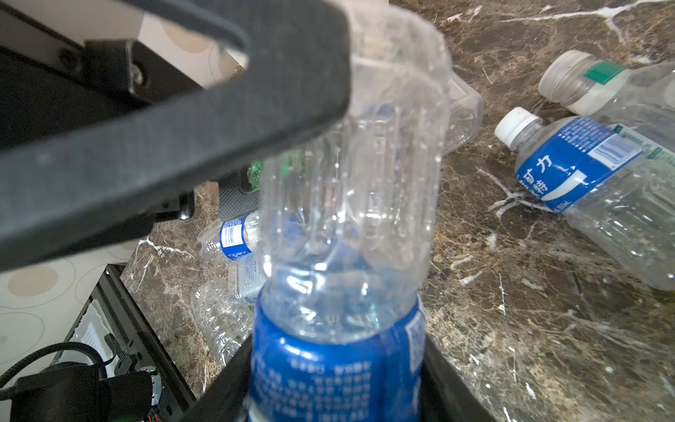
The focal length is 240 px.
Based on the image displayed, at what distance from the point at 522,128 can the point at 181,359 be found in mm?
512

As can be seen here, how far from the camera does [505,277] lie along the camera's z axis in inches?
8.75

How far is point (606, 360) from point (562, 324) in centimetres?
3.1

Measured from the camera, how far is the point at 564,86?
223 mm

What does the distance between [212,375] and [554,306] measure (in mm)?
403

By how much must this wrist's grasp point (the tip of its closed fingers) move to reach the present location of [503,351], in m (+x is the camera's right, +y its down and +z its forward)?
(0.148, 0.068, 0.113)

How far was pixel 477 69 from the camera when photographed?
297 millimetres

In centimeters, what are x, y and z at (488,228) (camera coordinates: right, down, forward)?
(15.4, 2.0, 24.0)

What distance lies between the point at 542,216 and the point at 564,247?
3.0cm

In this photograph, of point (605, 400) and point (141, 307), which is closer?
point (605, 400)

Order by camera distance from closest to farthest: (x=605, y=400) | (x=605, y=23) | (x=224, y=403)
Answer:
(x=224, y=403), (x=605, y=400), (x=605, y=23)

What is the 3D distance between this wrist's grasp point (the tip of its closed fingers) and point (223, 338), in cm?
24.8

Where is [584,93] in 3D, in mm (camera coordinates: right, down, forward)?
(223, -97, 212)

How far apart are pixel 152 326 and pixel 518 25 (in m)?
0.686

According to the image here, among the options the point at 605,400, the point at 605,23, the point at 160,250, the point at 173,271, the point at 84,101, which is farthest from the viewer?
the point at 160,250

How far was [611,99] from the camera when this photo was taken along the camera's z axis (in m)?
0.195

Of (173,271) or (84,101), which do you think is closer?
(84,101)

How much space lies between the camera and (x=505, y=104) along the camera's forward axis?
0.270m

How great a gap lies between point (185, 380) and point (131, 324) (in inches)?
6.88

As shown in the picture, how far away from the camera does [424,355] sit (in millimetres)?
75

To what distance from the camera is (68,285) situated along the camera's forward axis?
48.1 centimetres

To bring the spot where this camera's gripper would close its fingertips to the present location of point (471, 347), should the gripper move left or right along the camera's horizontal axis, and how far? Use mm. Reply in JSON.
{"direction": "right", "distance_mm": 125}

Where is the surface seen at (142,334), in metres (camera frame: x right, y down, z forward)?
(-0.335, 0.204, 0.405)

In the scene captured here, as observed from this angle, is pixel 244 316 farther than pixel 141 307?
No

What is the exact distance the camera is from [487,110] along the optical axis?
0.276 metres

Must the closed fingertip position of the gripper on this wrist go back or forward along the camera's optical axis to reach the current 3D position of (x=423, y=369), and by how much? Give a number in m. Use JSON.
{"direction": "back", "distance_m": 0.019}

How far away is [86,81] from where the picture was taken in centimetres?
8.3
